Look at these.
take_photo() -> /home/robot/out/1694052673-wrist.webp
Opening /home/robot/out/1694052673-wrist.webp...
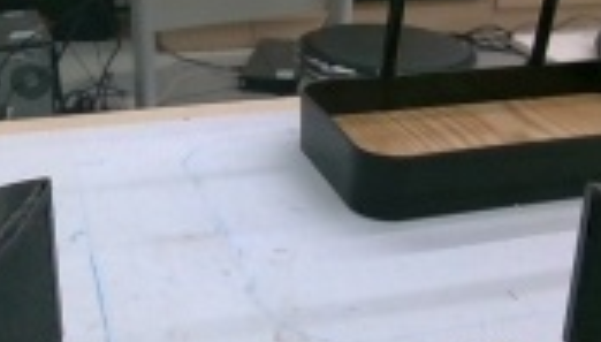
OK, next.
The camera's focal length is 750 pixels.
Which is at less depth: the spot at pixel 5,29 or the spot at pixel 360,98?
The spot at pixel 360,98, I think.

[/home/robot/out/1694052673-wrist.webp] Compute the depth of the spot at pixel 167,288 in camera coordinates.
Looks like 10.6 inches.

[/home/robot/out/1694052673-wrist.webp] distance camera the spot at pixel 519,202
The camera is 13.3 inches from the spot at pixel 519,202.

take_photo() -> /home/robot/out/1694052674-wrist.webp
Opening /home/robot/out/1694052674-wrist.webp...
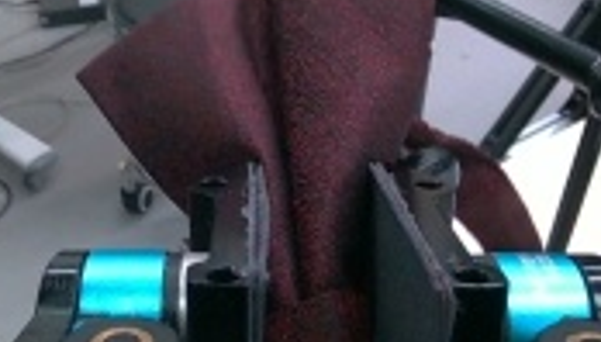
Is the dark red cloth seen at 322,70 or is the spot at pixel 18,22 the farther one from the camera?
That would be the spot at pixel 18,22.

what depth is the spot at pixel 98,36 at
It's 78.6 inches away.

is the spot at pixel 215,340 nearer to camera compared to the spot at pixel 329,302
yes

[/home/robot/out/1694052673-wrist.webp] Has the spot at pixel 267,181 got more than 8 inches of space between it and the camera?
yes

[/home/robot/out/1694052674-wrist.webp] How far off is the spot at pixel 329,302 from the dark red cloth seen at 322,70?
approx 1.4 inches

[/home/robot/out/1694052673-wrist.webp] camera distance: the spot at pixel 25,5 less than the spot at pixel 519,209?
no

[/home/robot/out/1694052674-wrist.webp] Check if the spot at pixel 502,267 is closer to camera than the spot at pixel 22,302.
yes

